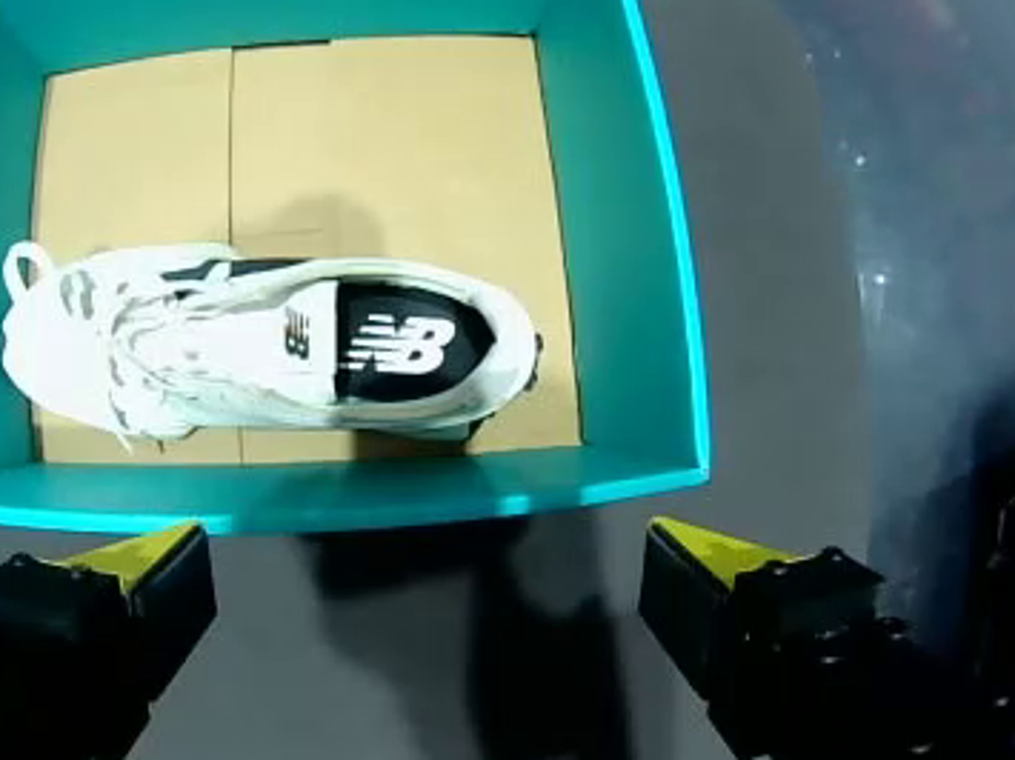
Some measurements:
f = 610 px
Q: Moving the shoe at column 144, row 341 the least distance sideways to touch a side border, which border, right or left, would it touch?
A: left
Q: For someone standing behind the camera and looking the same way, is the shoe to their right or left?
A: left
